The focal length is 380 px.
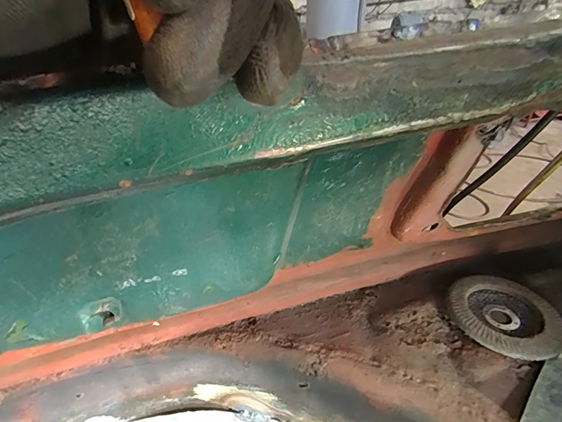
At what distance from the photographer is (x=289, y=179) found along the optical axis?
231 millimetres

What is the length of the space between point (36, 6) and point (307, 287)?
29.7 centimetres

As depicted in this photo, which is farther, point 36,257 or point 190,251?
point 190,251

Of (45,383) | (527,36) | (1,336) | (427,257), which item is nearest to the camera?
(527,36)

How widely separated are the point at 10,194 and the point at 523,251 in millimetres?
459

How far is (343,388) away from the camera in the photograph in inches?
12.28

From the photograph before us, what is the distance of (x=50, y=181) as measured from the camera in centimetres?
11.3

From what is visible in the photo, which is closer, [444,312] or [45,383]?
[45,383]

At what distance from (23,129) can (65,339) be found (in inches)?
7.63

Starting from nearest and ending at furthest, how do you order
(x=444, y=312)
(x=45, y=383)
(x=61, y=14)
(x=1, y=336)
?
(x=61, y=14)
(x=1, y=336)
(x=45, y=383)
(x=444, y=312)

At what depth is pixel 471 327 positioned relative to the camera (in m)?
0.324

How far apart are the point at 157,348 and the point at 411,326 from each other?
0.722ft

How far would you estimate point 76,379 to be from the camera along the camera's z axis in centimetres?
30.5

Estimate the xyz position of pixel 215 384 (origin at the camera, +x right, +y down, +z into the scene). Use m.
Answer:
(-0.062, 0.164, 0.350)

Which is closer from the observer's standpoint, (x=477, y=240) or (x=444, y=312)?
(x=444, y=312)

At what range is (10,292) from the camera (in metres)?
0.207

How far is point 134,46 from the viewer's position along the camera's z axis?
126mm

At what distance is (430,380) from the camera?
0.986ft

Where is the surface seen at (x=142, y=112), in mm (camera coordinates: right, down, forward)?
(-44, -32, 116)

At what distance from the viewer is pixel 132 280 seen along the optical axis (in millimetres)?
239

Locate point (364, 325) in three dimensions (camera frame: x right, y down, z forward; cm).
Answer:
(7.4, 10.2, 34.3)

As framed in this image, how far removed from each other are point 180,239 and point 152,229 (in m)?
0.021

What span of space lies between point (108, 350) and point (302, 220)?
0.193 meters
